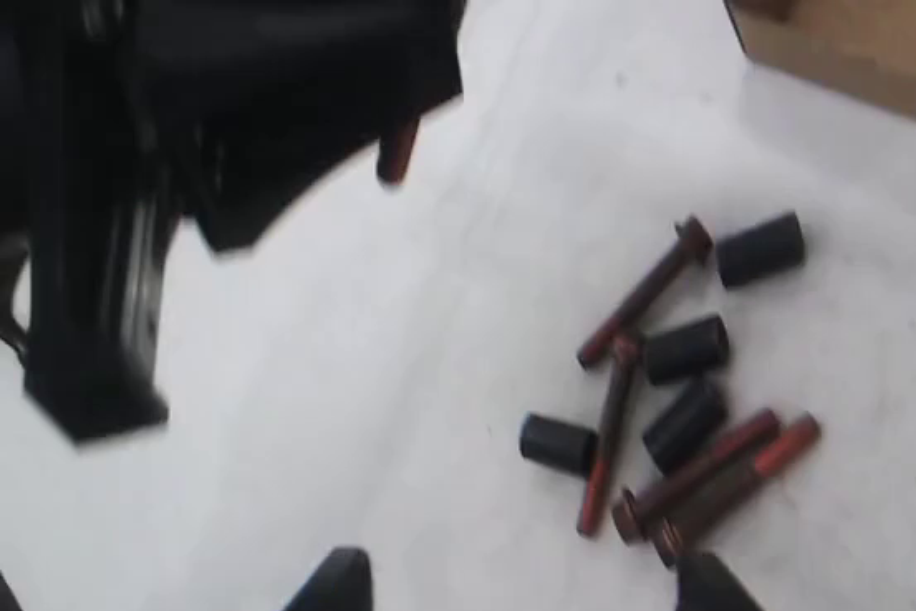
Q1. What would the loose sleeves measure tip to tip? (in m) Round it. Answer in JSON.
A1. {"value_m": 0.04}

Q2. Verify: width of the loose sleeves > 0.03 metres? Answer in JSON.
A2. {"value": false}

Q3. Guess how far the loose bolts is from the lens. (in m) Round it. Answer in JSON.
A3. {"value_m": 0.34}

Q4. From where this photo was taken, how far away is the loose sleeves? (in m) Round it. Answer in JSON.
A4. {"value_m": 0.32}

